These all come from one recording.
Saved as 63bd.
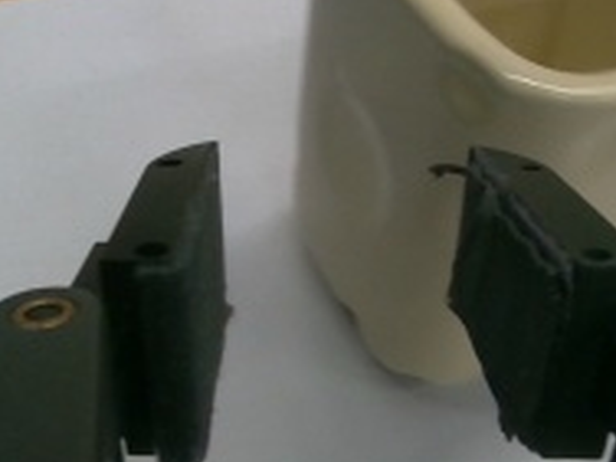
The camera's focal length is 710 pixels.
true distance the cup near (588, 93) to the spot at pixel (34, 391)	8.9 cm
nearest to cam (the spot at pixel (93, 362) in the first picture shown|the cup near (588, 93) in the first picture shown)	the spot at pixel (93, 362) in the first picture shown
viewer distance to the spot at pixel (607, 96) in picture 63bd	11.1 cm
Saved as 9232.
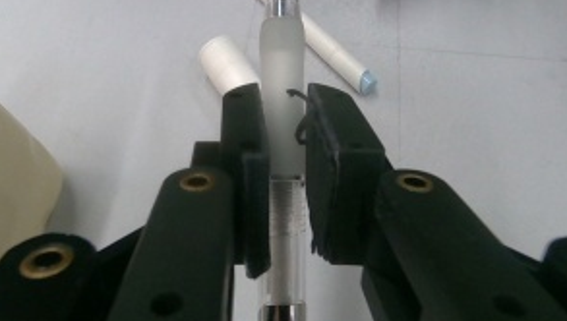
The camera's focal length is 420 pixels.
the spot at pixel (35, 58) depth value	25.7 cm
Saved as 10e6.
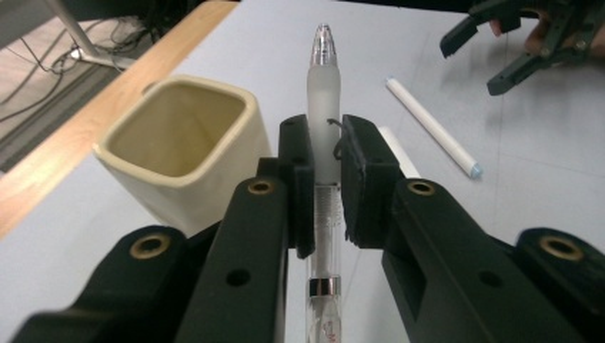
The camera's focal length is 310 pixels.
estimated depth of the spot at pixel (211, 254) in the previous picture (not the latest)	6.3 cm
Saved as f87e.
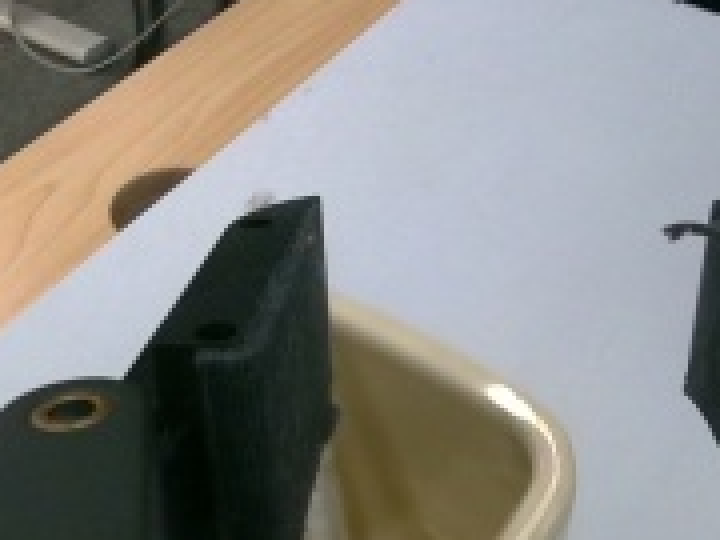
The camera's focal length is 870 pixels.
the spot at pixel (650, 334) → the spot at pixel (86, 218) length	24.6 cm
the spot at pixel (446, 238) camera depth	34.4 cm
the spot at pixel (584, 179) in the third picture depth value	25.9 cm
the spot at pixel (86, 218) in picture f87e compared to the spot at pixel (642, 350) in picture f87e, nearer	the spot at pixel (642, 350) in picture f87e
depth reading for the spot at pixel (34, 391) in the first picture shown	6.9 cm
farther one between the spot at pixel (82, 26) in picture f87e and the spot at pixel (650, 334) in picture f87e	the spot at pixel (82, 26) in picture f87e
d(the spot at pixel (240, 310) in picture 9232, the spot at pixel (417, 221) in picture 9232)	13.7 cm
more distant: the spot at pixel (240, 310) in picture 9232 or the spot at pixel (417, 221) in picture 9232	the spot at pixel (240, 310) in picture 9232
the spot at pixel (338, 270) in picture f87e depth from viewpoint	33.7 cm
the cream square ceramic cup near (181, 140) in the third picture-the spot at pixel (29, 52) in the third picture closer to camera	the cream square ceramic cup near (181, 140) in the third picture
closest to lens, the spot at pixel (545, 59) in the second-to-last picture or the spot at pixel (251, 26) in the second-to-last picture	the spot at pixel (545, 59) in the second-to-last picture
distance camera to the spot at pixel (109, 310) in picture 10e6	4.9 cm
